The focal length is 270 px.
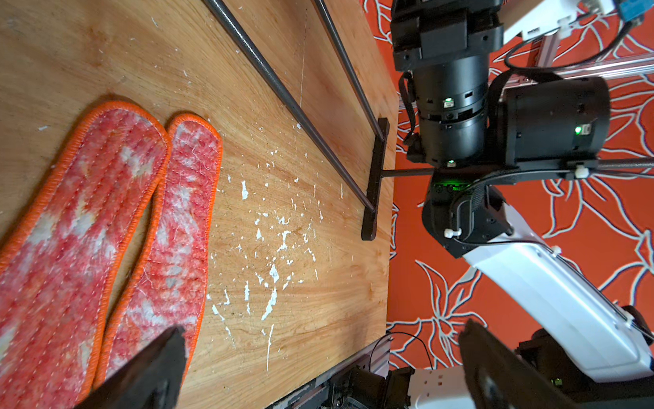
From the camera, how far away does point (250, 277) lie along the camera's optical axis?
0.302 meters

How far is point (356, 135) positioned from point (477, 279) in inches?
20.41

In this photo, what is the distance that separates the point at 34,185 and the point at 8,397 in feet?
0.345

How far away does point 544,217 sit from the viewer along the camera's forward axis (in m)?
0.741

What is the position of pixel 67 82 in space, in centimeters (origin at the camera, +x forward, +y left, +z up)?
(15.3, 16.2, 7.1)

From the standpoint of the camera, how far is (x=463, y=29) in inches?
6.42

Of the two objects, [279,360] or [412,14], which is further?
[279,360]

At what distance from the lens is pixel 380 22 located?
25.62 inches

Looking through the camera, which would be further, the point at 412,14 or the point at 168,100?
the point at 168,100

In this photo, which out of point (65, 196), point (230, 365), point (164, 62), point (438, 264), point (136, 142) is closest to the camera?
point (65, 196)

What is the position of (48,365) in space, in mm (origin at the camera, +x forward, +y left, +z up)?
(151, 161, -87)

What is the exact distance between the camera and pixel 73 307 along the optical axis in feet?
0.523

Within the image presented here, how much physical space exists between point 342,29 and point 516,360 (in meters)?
0.552

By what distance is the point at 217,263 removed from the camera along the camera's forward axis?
262mm

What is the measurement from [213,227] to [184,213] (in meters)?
0.038

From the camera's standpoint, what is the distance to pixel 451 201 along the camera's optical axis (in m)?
0.244

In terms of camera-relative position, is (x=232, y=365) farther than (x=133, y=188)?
Yes

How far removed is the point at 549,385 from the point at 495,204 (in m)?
0.207

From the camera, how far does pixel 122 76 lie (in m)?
0.179

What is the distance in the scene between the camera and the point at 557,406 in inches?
2.60

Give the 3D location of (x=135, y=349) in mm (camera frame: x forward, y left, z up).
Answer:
(192, 139, -98)

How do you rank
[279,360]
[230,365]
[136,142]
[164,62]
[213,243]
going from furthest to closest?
1. [279,360]
2. [230,365]
3. [213,243]
4. [164,62]
5. [136,142]

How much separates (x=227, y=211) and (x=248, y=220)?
0.101ft
